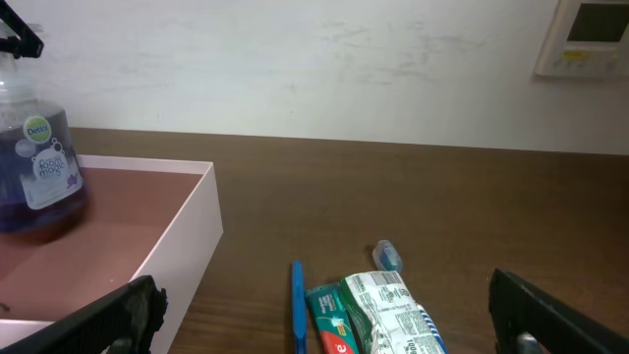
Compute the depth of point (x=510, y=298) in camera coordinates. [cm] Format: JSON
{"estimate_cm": 8}
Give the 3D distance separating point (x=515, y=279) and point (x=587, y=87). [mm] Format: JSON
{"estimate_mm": 637}
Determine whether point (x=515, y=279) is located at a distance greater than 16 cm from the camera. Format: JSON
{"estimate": false}
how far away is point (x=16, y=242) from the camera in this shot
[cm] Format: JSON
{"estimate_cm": 32}
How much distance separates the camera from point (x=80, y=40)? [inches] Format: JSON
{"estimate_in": 22}
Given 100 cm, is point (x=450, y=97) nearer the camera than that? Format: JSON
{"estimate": true}
